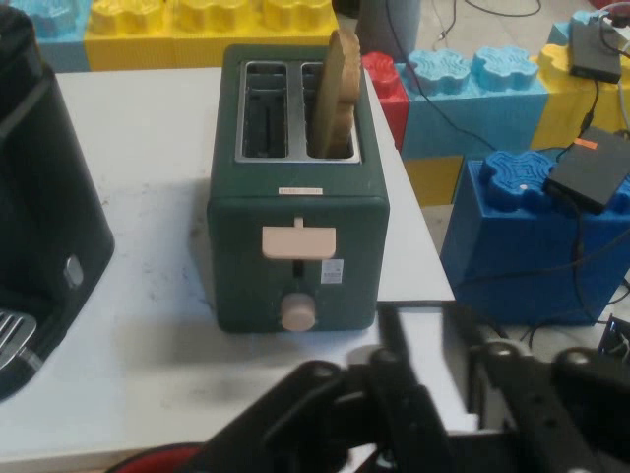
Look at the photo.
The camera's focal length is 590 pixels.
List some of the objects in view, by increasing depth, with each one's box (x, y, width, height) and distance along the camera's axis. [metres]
green toaster: [207, 45, 182, 287]; 0.406 m
bread slice: [309, 29, 52, 129]; 0.459 m
black coffee machine: [0, 6, 114, 393]; 0.475 m
blue plastic block: [441, 152, 189, 172]; 1.007 m
blue plastic block: [10, 0, 82, 73]; 1.033 m
yellow plastic block: [85, 0, 92, 71]; 1.053 m
yellow plastic block: [172, 0, 166, 67]; 1.074 m
red plastic block: [362, 52, 48, 99]; 1.241 m
blue plastic block: [401, 46, 147, 114]; 1.269 m
yellow plastic block: [531, 44, 99, 105]; 1.298 m
yellow plastic block: [404, 156, 59, 51]; 1.415 m
blue plastic block: [547, 11, 51, 34]; 1.427 m

